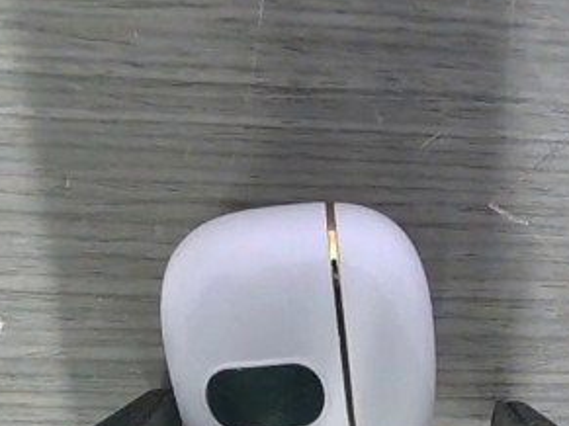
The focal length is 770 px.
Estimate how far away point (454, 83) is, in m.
0.124
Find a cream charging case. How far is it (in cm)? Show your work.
Position in the image: (298, 331)
Edge pixels: (167, 363), (432, 337)
Apparent span = √((432 - 167)² + (363 - 337)²) = 266 px
Real span ≈ 4.4 cm
Depth = focal length × real span / apparent span = 770 × 4.4 / 266 = 12.7 cm
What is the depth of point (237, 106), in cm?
12.4
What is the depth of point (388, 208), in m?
0.133
